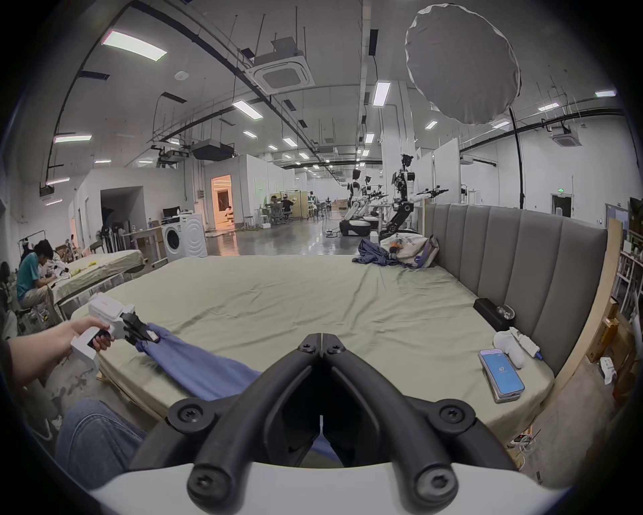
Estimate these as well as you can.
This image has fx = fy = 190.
Of the surface at 376,264 and the surface at 476,233, nearest the camera position is the surface at 476,233.
In this image, the depth of the surface at 286,169 is roughly seven hundred forty-six centimetres.
The 3D distance between the surface at 376,264 and the surface at 286,169 comes to seven hundred sixty-seven centimetres.
From the lens, the surface at 210,168 is about six hundred seventy-three centimetres away.
From the viewpoint of this photo, the surface at 326,122 is six hundred eighty-six centimetres away.
The surface at 345,93 is at a depth of five hundred ten centimetres.
